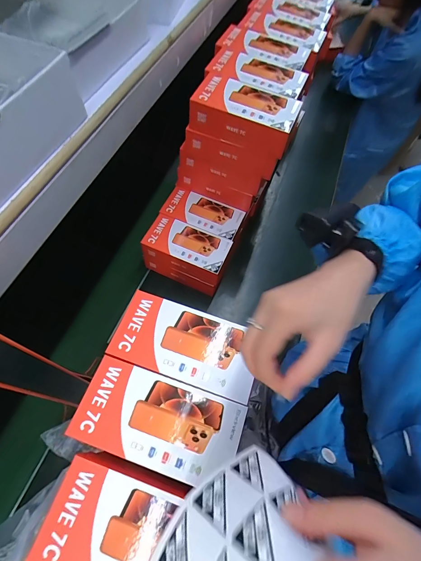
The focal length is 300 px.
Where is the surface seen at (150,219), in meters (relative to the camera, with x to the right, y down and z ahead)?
(-0.145, -0.148, 0.725)

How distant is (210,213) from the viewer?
2.290 feet

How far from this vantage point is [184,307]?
397 millimetres

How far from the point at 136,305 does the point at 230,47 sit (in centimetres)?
59.8

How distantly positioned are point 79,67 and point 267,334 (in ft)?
1.173

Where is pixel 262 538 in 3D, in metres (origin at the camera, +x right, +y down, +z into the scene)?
(0.031, 0.152, 0.176)

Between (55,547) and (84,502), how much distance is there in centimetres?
3.9

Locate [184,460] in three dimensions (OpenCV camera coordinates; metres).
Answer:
(-0.027, 0.190, 0.316)

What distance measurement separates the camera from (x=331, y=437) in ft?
1.357

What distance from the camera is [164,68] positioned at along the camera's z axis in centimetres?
49.6

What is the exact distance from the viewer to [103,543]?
0.282 meters

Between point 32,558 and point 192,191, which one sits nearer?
point 32,558

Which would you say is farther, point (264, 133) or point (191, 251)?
point (191, 251)

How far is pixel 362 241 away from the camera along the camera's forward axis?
11.78 inches

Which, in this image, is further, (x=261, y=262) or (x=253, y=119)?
(x=261, y=262)

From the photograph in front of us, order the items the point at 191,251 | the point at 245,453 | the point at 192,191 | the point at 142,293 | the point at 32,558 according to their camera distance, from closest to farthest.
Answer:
the point at 245,453 < the point at 32,558 < the point at 142,293 < the point at 191,251 < the point at 192,191

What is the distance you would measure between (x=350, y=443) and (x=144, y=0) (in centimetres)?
66.0

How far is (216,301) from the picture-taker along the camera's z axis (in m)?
0.745

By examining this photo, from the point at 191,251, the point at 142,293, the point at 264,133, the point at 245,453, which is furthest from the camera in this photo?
the point at 191,251

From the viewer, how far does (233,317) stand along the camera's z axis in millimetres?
743

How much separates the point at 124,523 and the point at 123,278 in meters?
0.532

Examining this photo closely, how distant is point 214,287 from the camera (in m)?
0.673

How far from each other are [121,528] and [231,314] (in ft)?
1.645
